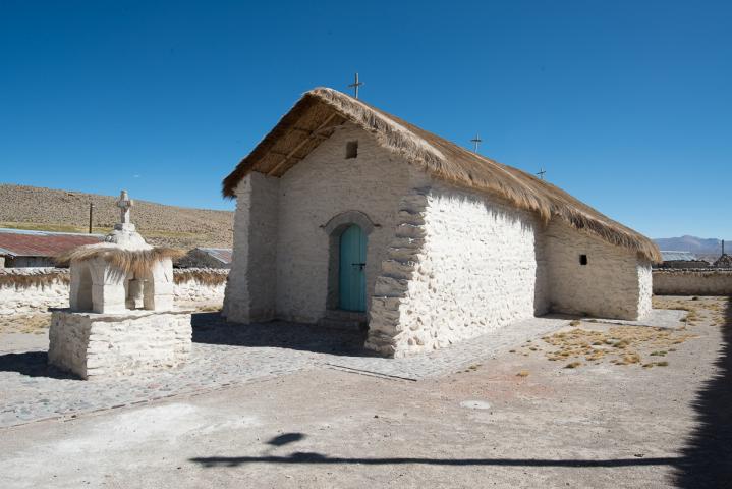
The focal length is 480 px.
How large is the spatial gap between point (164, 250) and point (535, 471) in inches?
234

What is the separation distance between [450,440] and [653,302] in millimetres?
18020

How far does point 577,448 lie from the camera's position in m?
4.36

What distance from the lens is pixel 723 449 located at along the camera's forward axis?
13.9ft

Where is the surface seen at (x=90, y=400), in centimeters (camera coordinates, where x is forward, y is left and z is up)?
(568, 330, -187)

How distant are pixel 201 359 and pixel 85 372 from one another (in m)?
1.82

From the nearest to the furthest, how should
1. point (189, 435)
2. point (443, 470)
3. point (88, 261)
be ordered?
point (443, 470) < point (189, 435) < point (88, 261)

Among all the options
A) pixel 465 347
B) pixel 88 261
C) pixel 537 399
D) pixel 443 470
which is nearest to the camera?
pixel 443 470

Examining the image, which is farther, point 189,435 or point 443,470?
point 189,435

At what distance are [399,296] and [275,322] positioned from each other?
4610mm

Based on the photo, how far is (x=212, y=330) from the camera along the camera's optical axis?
35.2 ft

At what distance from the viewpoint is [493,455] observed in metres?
4.20

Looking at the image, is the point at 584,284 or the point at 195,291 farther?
the point at 195,291

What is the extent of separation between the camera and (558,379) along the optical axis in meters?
7.03

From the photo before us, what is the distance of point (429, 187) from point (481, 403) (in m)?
4.47

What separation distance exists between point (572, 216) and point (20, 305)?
52.8 feet

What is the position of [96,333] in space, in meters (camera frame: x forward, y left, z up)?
(6.59, 3.74, -1.23)

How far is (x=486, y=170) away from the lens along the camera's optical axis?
38.1ft

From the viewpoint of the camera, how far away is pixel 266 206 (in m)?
12.1

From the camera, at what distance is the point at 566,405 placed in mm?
5719

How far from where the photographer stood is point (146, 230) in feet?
155

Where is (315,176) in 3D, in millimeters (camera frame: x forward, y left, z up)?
(11773, 1260, 1676)

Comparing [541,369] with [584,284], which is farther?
[584,284]
